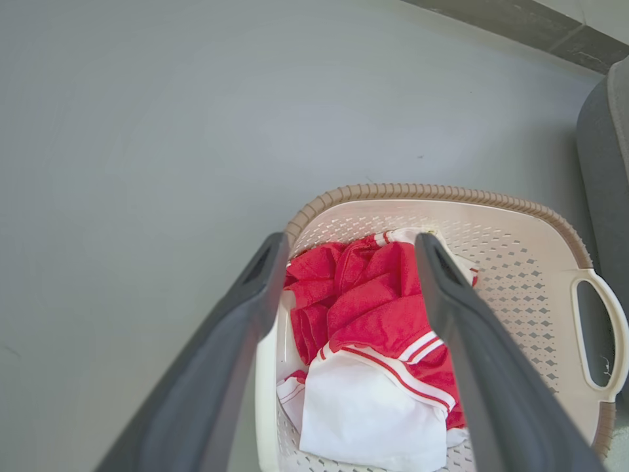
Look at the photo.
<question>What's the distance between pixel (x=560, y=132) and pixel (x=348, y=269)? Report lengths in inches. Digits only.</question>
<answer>15.9</answer>
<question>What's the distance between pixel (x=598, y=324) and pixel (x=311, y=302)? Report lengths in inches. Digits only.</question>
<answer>14.5</answer>
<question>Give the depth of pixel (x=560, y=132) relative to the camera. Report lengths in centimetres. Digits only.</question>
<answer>42.5</answer>
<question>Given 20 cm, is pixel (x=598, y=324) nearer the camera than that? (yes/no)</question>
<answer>No</answer>
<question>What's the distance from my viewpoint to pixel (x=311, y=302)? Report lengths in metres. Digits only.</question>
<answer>0.276</answer>
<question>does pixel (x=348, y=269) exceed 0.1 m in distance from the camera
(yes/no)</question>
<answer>Yes</answer>
